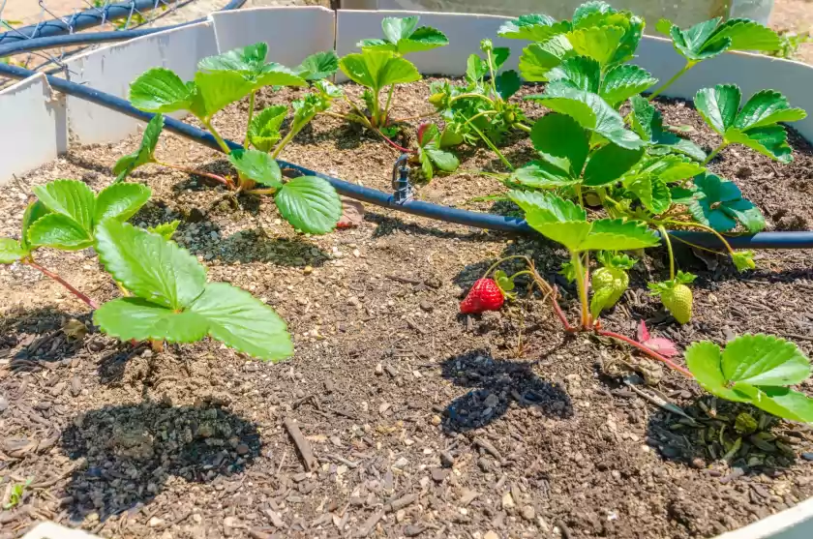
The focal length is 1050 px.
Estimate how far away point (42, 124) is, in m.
0.93
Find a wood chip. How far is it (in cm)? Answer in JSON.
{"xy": [301, 444], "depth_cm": 66.7}
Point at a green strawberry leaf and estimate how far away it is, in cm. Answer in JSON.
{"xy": [149, 321], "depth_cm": 59.6}
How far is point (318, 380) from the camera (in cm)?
71.2
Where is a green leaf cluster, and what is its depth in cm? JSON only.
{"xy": [180, 298], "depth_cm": 61.8}
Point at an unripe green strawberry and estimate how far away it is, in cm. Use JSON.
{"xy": [607, 288], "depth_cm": 73.3}
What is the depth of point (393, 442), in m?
0.67
